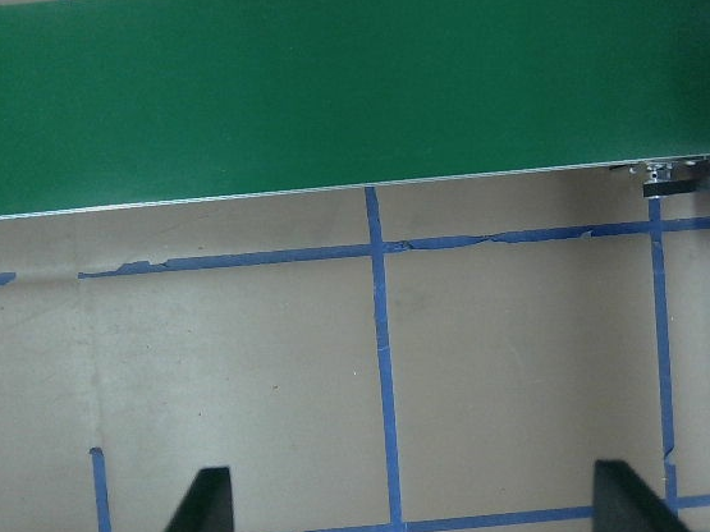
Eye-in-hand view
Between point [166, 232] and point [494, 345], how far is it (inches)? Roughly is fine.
12 in
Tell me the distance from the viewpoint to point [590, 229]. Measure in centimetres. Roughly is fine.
50 cm
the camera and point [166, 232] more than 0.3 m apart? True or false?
true
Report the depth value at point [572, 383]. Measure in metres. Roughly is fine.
0.51 m
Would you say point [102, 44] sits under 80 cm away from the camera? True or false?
true
